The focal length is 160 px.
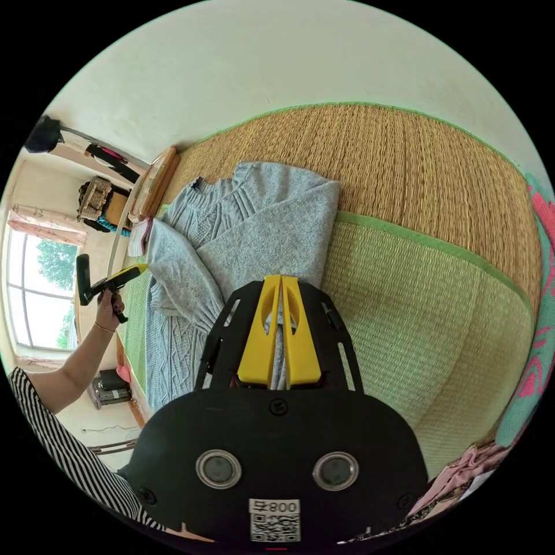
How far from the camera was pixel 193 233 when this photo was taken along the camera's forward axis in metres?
0.33

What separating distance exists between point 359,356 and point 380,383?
48 mm

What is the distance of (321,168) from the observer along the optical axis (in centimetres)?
22.3

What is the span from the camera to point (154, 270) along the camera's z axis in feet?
1.22

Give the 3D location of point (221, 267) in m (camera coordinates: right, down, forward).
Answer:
(-0.103, -0.024, 0.274)

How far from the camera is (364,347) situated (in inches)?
7.00

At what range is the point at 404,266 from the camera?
0.17m

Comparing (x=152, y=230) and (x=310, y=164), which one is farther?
(x=152, y=230)

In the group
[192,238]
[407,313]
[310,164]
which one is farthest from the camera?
[192,238]

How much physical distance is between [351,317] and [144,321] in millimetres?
676

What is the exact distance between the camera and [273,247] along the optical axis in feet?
0.73

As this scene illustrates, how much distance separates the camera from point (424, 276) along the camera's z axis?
0.15 meters

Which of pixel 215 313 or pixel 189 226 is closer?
pixel 215 313

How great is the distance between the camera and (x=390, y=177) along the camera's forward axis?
17.4 cm

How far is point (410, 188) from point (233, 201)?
299 millimetres

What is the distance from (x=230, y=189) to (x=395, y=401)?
1.475 feet

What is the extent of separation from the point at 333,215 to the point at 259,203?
0.13 meters

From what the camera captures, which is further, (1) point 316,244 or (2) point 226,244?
(2) point 226,244

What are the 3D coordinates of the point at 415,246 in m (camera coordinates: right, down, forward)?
(0.168, -0.044, 0.159)

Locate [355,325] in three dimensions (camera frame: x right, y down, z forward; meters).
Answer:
(0.093, 0.054, 0.187)

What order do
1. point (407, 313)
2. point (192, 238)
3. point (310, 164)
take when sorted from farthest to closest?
point (192, 238), point (310, 164), point (407, 313)

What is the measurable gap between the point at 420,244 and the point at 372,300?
9.8 cm

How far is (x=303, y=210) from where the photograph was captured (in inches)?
8.27
